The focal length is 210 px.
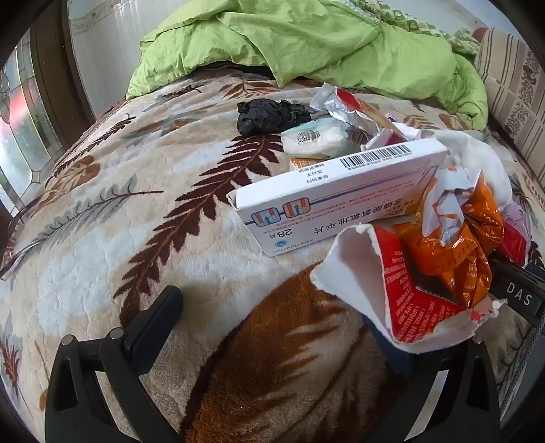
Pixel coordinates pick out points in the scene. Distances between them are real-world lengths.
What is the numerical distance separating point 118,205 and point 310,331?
185 millimetres

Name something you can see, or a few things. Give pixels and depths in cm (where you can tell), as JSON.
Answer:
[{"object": "black crumpled bag", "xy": [268, 113], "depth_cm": 19.2}, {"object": "tissue pack", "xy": [313, 137], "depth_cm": 12.7}, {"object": "torn red-and-white carton", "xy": [385, 292]}, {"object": "leaf-patterned blanket", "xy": [102, 238], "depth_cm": 13.0}, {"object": "window", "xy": [20, 112]}, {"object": "white medicine box", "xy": [326, 190], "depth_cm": 9.1}]

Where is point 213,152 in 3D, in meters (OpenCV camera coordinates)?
(-0.058, -0.075, 0.195)

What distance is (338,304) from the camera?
101 mm

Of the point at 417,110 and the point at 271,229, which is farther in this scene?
the point at 417,110

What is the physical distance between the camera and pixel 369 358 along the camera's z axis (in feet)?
0.26

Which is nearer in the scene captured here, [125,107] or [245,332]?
[245,332]

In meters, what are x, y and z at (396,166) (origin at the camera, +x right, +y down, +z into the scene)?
(0.063, -0.030, 0.089)

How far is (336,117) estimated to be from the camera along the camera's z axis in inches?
4.50

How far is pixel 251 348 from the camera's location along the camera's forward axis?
0.09 m

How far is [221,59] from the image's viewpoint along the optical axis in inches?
12.91

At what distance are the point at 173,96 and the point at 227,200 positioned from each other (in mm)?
368

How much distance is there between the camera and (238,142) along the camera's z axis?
0.20 m

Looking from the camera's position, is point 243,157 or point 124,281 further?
point 243,157

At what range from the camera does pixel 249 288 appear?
10.9 centimetres

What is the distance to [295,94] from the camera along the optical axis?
30.7cm

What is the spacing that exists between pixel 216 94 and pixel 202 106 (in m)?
0.05

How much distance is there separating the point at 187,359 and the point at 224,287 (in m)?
0.04
